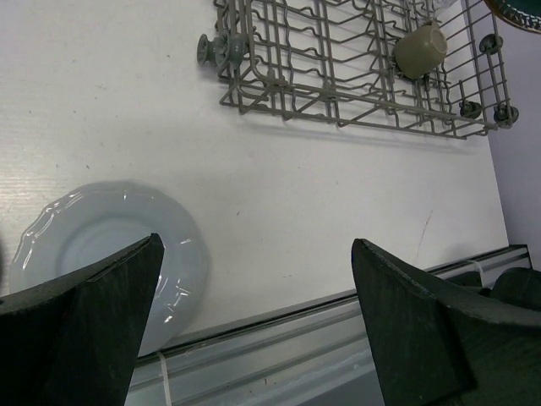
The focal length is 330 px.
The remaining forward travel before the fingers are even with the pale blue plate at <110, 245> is 7.4cm.
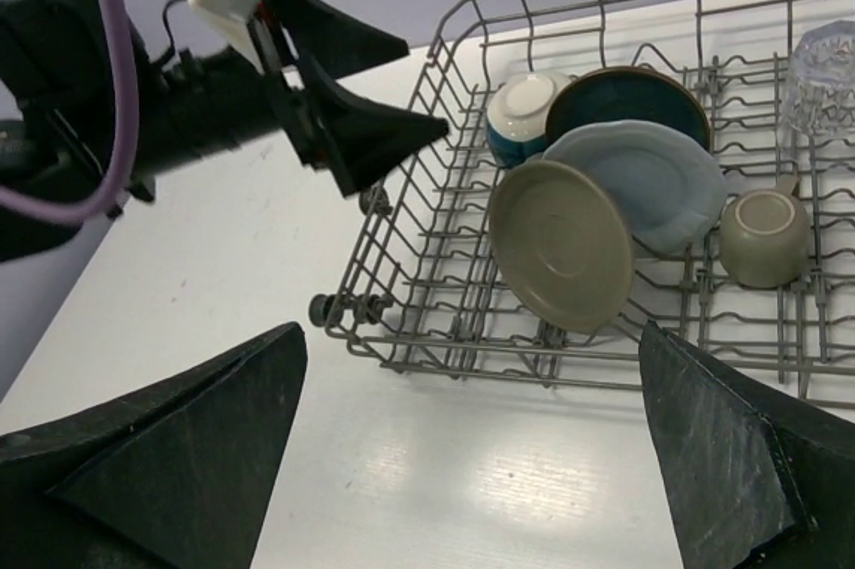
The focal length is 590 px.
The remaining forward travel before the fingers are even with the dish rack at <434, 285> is 27.8cm.
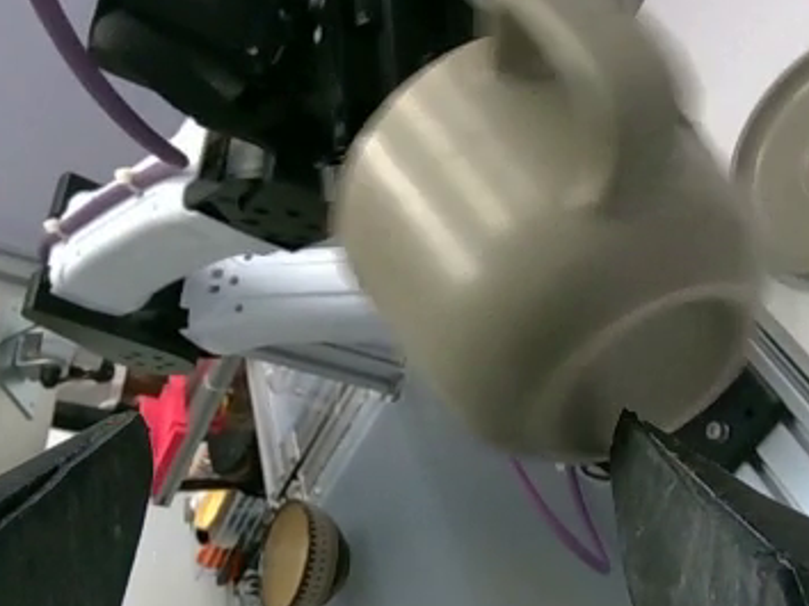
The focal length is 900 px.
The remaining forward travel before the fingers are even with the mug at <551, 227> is 1.4cm.
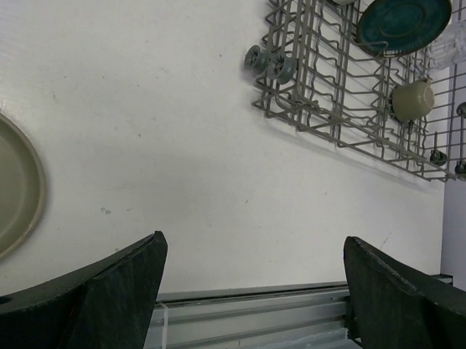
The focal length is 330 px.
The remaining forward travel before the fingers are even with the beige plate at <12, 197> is 9.0cm.
